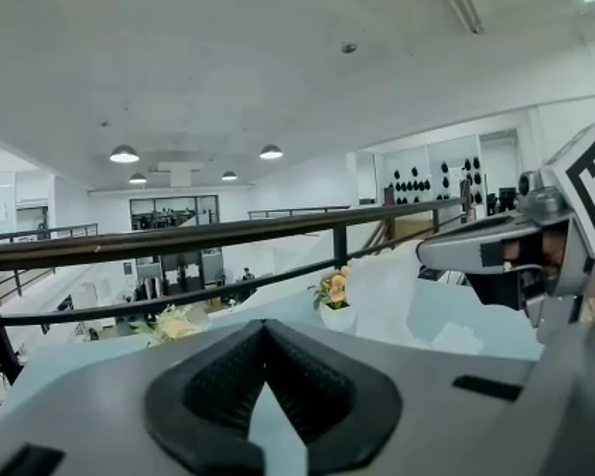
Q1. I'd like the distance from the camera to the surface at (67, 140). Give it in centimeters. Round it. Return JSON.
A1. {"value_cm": 259}

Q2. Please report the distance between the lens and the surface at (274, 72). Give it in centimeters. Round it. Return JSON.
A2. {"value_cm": 299}

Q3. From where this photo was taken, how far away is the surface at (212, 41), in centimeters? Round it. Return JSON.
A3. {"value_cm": 203}

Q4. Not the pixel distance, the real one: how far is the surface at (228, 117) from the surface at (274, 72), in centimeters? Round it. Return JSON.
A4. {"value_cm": 163}

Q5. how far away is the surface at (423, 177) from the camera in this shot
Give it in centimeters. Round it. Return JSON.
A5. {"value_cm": 464}

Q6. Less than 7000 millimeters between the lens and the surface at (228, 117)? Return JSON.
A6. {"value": true}

